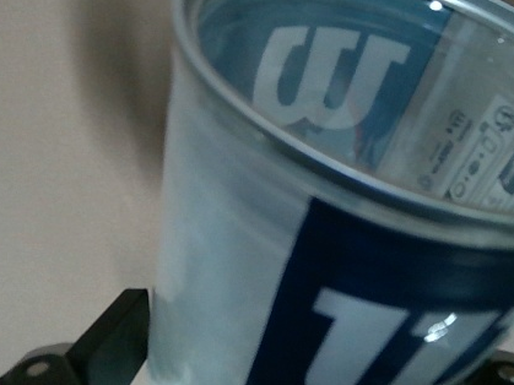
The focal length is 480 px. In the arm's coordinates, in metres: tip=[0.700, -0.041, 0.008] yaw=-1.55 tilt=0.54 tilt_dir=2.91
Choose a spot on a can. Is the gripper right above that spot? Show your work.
Can: at (399, 158)
Where the gripper would land: (296, 293)
Error right in the image ~ 0.032 m
Error up in the image ~ 0.065 m
Image right, in the arm's axes = (cos(yaw), sin(yaw)) = (cos(-1.55), sin(-1.55)) = (0.021, -1.000)
Image up, in the arm's axes = (-sin(yaw), cos(yaw)) = (1.000, 0.021)
Move = error right * image right + error up * image up = 0.032 * (0.021, -1.000) + 0.065 * (1.000, 0.021) = (0.066, -0.031) m
New position = tip + move = (0.700, -0.041) + (0.066, -0.031) = (0.766, -0.072) m
Distance to move = sqrt(0.066**2 + (-0.031)**2) = 0.073 m
Lined up (within 0.02 m)? 0.073 >= 0.02, so no
